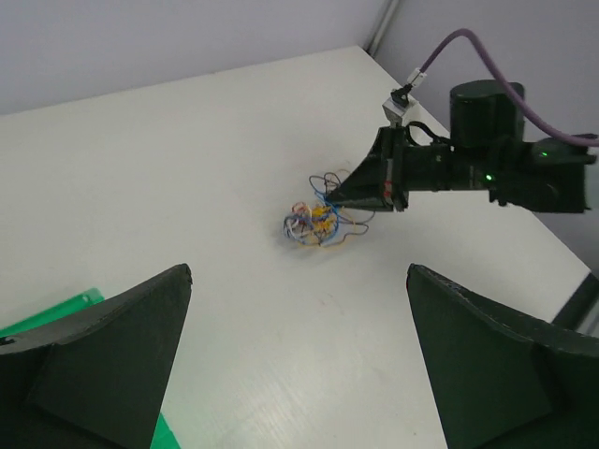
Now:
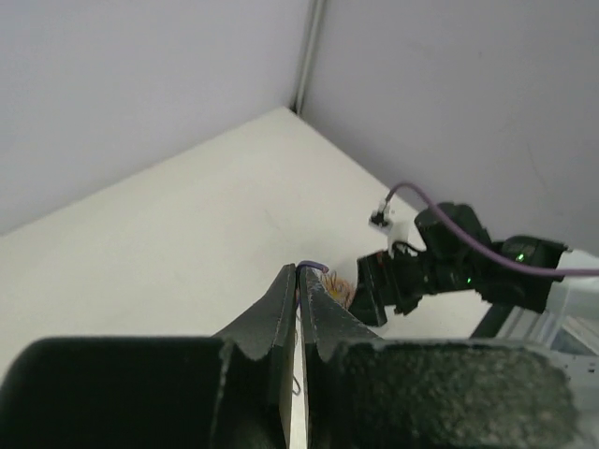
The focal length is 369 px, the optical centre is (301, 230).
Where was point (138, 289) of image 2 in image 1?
[190, 195]
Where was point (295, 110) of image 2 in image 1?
[368, 52]
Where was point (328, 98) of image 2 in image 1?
[412, 42]
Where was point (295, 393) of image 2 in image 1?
moved
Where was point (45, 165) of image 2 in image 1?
[103, 27]
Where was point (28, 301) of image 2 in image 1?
[60, 183]
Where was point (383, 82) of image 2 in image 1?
[488, 24]
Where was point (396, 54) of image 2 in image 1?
out of view
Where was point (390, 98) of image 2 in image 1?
[492, 44]
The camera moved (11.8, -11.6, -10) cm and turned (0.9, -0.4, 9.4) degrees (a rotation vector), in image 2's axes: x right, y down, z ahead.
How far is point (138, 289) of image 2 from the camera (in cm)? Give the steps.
Same point in image 1: (190, 195)
Lens distortion: small
Corrected for the turn = (190, 195) rotated by (-0.9, 0.4, -9.4) degrees = (189, 219)
Parallax in y = 219 - 289 = -70 px
Pixels from centre = 219 - 230 = -11 px
Depth = (focal length × move down - pixels from centre × move ahead) / parallax = (369 × (-11.6) - (-11) × (-10)) / (-70) = (-4280.4 - 110) / (-70) = -4390.4 / (-70) = 62.7 cm
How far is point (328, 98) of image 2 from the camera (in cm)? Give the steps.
Same point in image 1: (412, 42)
Lens distortion: small
Corrected for the turn = (412, 42) rotated by (-0.9, 0.4, -9.4) degrees = (382, 33)
Parallax in y = 33 - 98 = -65 px
Pixels from centre = 33 - 230 = -197 px
Depth = (focal length × move down - pixels from centre × move ahead) / parallax = (369 × (-11.6) - (-197) × (-10)) / (-65) = (-4280.4 - 1970) / (-65) = -6250.4 / (-65) = 96.2 cm
